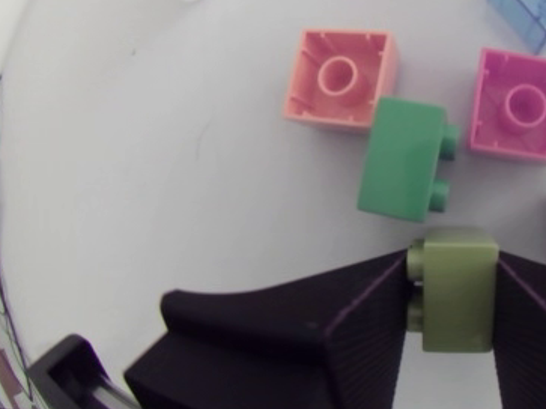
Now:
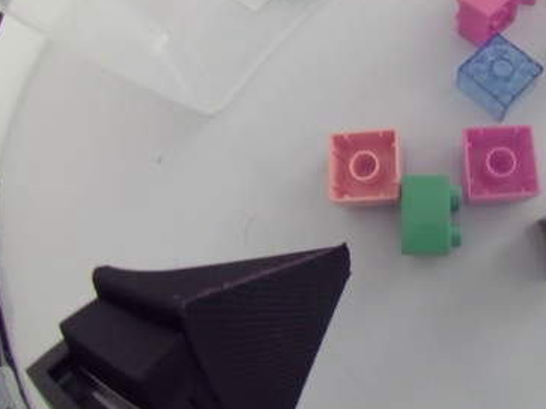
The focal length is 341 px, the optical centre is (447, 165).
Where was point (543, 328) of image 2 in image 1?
hidden
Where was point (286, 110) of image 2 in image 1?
[270, 1]
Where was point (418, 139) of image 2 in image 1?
[424, 58]
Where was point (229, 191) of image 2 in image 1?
[189, 91]
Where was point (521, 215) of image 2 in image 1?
[538, 187]
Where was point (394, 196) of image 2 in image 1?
[366, 123]
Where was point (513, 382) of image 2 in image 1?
[476, 392]
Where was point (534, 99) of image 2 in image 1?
out of view
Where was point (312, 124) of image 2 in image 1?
[294, 19]
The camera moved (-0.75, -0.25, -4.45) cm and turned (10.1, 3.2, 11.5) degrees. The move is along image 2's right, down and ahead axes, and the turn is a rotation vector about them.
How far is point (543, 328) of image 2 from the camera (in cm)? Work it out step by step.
Same point in image 1: hidden, so can't triangulate
Depth: about 14.9 cm
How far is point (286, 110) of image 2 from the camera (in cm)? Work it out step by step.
Same point in image 1: (270, 1)
Lens distortion: too large to triangulate
Depth: about 17.4 cm
